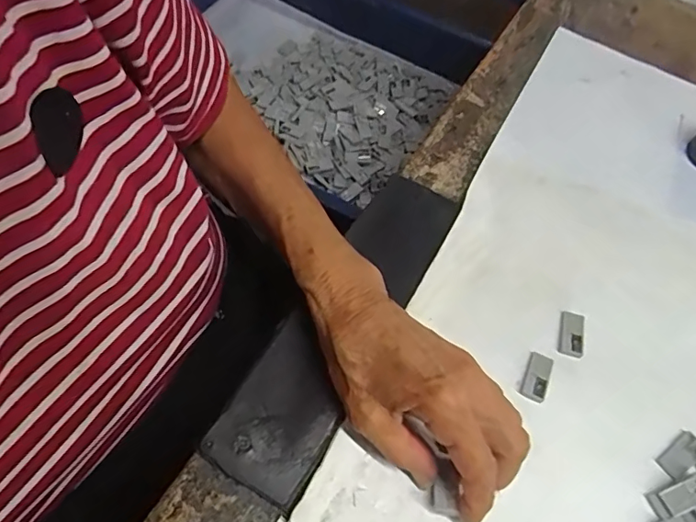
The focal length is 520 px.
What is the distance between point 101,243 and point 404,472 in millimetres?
192

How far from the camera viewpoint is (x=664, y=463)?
28.9cm

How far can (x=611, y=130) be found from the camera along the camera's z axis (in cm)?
48.2

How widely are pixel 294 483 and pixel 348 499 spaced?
0.103ft

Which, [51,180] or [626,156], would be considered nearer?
[51,180]

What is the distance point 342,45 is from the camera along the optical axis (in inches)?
27.17

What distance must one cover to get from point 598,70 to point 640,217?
177 millimetres

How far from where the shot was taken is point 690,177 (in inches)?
16.59

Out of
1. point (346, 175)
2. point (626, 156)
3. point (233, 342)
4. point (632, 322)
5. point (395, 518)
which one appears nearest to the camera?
point (395, 518)

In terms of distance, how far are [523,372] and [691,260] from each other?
0.476ft

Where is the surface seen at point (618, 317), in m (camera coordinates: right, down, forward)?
(0.174, 0.036, 0.334)

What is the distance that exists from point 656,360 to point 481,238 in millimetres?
131

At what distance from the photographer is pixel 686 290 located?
341mm

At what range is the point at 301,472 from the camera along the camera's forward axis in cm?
26.4

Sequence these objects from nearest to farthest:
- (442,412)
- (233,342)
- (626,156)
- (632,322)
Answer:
(442,412), (632,322), (233,342), (626,156)

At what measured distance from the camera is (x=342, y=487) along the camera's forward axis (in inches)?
10.74

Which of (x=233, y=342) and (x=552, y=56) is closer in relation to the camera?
(x=233, y=342)

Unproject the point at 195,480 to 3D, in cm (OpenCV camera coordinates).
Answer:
(-7.9, 11.4, 26.9)

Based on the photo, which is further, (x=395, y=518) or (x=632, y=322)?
(x=632, y=322)

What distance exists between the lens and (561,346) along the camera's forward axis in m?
0.321

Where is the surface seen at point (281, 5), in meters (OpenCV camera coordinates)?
(-0.092, -0.353, 0.716)

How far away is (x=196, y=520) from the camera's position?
0.856 ft

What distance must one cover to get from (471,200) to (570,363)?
126 mm
